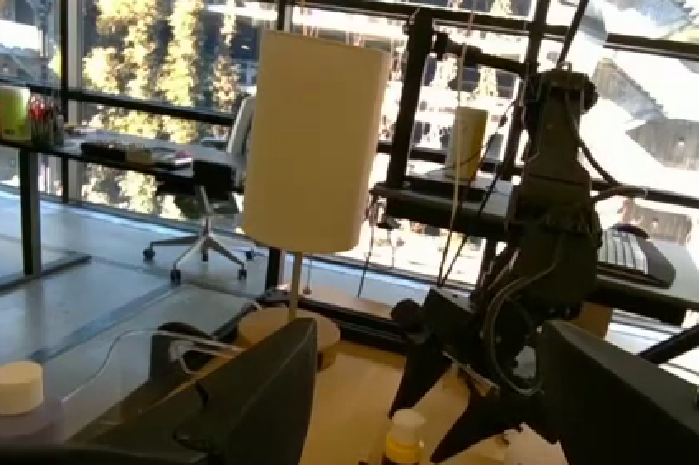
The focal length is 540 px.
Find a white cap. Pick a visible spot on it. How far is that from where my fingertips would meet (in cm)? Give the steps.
Where the fingertips would meet: at (427, 342), depth ≈ 11.0 cm
White cap: at (15, 383), depth ≈ 31.5 cm
Forward = object depth - fingertip depth = 31.5 - 11.0 = 20.5 cm
Right of the fingertips ≈ -22.6 cm
Down from the fingertips ≈ 6.1 cm
Straight-line distance = sqrt(forward^2 + right^2 + down^2) = sqrt(20.5^2 + (-22.6)^2 + 6.1^2) = 31.1 cm
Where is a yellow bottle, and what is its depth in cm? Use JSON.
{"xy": [403, 447], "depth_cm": 46.1}
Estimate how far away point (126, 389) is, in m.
0.59
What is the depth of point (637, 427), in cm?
7.2
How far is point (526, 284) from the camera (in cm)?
41.3
